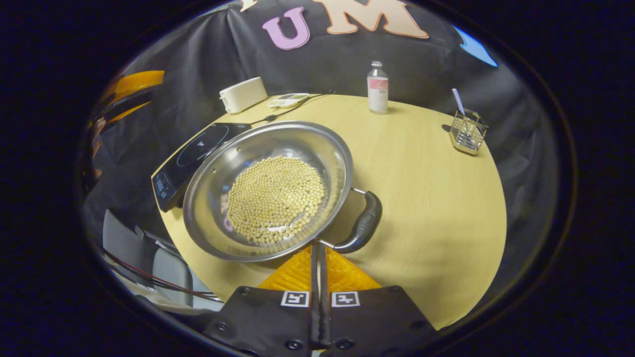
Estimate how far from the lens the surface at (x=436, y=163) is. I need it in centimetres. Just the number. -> 26.7
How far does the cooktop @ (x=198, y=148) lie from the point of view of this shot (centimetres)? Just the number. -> 34.6
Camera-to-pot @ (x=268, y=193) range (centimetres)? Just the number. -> 25.8
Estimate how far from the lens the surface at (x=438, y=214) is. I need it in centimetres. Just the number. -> 19.8
